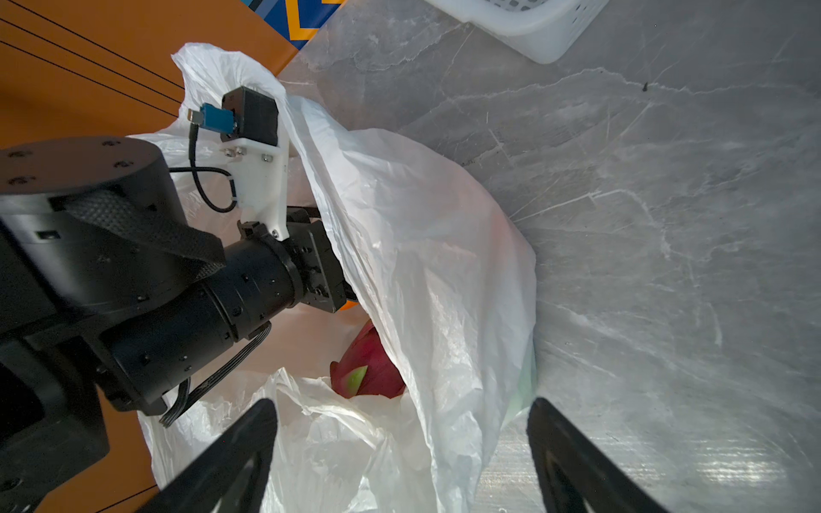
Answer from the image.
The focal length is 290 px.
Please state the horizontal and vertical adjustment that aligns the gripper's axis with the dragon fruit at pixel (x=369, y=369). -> Left 25 mm, down 110 mm
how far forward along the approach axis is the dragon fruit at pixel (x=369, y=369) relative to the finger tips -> 115 mm
